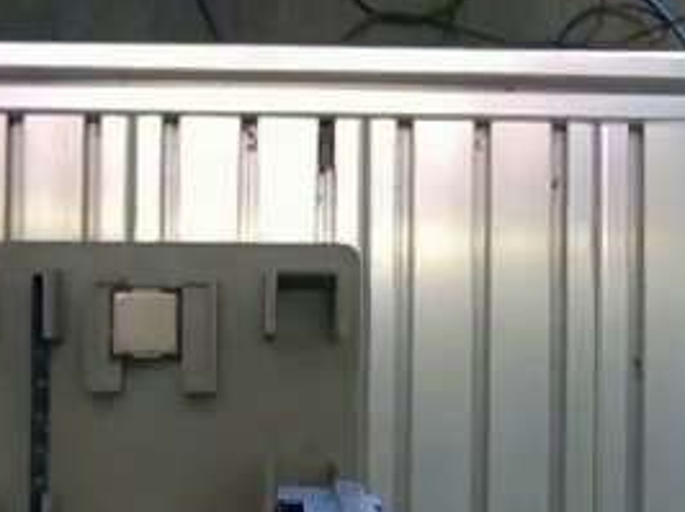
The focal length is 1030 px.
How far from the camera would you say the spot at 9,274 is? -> 50.4 cm
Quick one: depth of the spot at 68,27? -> 138.9 cm
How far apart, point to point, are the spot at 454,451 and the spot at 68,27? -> 105.0 cm
